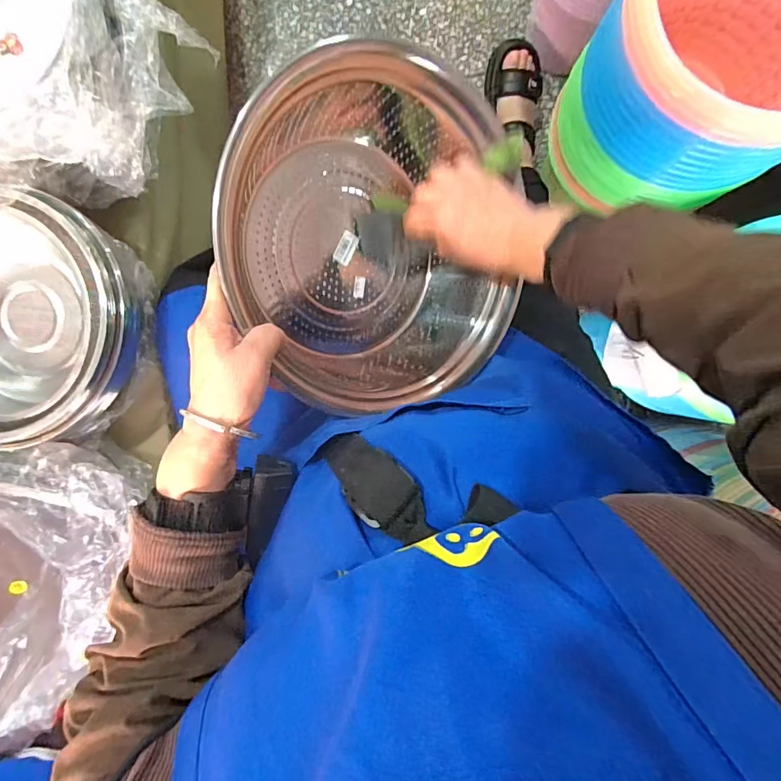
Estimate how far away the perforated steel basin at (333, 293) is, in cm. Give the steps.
Edges: (359, 38), (359, 416)
Physical span ~ 35.3 cm
Span in the image = 416 - 38 = 378 px
Focal length ~ 450 px
Distance from the camera = focal length * physical span / span in the image = 450 * 35.3 / 378 = 42.0 cm
